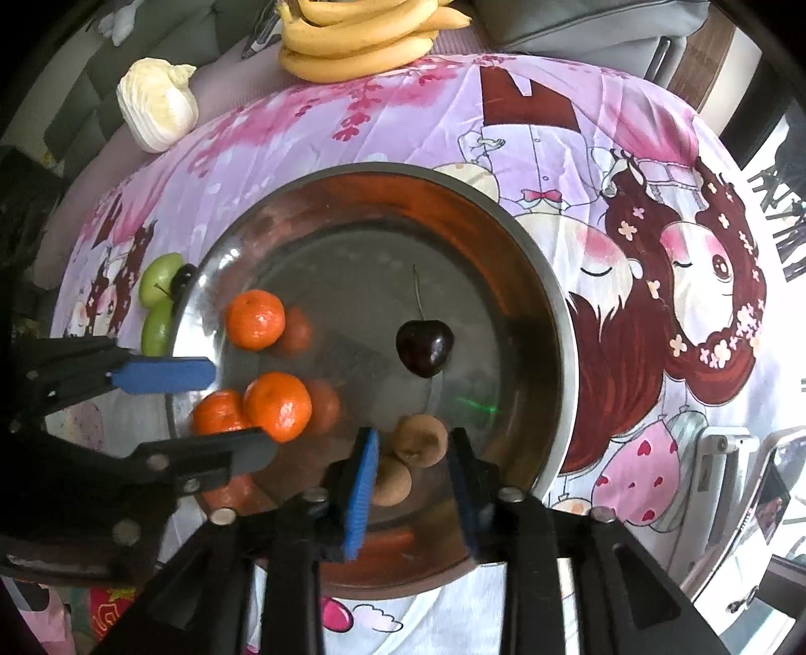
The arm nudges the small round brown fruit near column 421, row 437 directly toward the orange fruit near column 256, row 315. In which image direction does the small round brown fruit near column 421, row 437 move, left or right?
left
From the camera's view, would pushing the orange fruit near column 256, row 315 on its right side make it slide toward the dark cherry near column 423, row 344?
no
